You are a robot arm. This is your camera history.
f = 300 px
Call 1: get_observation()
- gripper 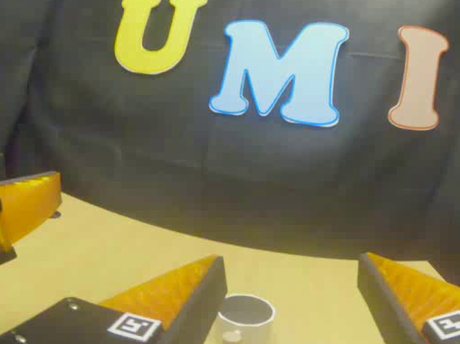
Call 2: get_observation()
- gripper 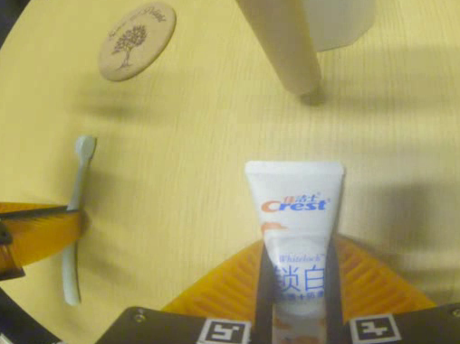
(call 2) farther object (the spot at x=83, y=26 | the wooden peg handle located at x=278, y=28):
the spot at x=83, y=26
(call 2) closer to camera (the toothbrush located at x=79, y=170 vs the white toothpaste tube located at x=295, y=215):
the white toothpaste tube
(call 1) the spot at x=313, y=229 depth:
31 inches
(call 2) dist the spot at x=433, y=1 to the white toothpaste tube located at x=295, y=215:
7 inches
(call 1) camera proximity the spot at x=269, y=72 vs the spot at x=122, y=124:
the spot at x=269, y=72
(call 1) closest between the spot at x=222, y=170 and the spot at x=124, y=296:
the spot at x=124, y=296
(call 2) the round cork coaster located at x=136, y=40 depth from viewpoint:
9 inches
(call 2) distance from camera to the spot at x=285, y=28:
3 inches
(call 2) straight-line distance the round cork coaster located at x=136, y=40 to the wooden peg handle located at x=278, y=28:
8 inches
